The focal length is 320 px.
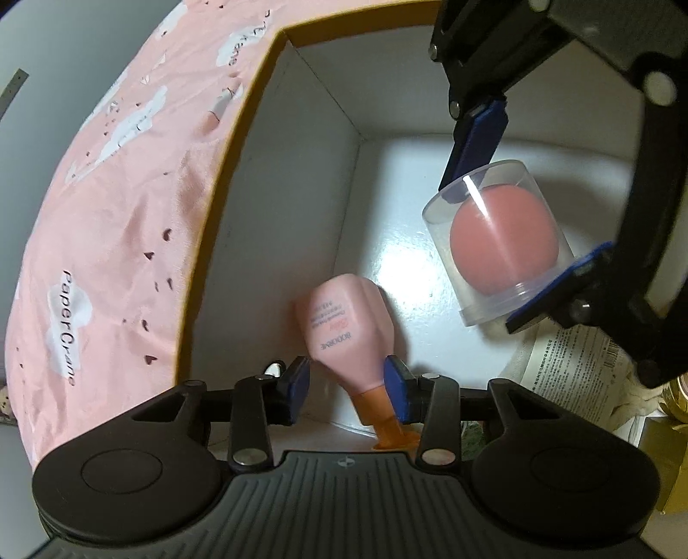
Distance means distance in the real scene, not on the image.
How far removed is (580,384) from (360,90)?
20.6 cm

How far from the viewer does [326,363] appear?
17.0 cm

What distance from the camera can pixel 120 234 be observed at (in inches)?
12.07

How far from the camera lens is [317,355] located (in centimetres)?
17.1

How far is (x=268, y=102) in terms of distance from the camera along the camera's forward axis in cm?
13.7

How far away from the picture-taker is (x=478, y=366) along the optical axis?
164 millimetres

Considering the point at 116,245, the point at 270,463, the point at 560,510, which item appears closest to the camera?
the point at 560,510

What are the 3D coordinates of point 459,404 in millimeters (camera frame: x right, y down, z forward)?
(34, 34, 86)

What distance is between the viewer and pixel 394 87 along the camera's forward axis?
0.162 metres

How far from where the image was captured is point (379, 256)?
8.02 inches

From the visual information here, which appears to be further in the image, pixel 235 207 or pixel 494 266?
pixel 235 207

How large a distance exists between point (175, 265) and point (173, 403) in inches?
6.03

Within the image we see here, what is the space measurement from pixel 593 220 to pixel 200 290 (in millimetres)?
214

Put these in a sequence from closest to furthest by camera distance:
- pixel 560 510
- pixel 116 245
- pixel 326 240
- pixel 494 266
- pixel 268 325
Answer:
pixel 560 510 < pixel 494 266 < pixel 268 325 < pixel 326 240 < pixel 116 245

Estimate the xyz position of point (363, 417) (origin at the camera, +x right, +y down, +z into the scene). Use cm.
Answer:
(1.0, 6.9, 16.1)

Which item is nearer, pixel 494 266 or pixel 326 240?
pixel 494 266

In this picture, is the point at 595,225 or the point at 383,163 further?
the point at 383,163

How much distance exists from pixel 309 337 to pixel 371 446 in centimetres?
7.4

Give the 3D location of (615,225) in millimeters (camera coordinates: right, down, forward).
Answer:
(163, -38, 140)

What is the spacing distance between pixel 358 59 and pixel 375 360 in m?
0.162

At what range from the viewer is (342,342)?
0.543 feet

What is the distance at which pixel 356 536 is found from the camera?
0.038 m

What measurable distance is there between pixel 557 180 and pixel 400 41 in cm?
12.6
